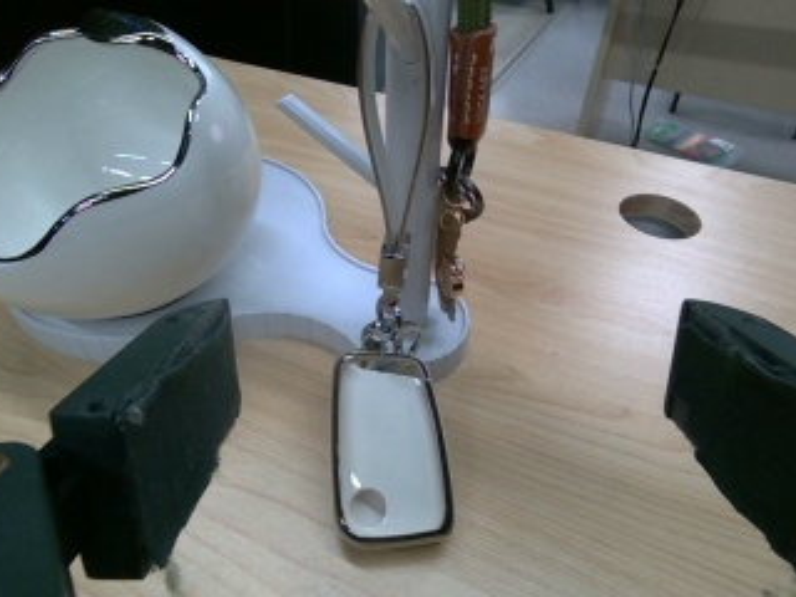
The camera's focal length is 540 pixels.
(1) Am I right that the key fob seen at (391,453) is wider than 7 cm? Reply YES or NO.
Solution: NO
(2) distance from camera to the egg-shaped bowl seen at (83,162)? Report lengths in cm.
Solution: 26.7 cm
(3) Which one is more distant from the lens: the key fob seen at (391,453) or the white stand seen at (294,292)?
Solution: the white stand
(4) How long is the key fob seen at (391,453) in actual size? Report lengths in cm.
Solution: 6.1 cm
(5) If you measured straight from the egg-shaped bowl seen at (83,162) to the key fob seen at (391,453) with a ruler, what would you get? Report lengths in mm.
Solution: 213 mm
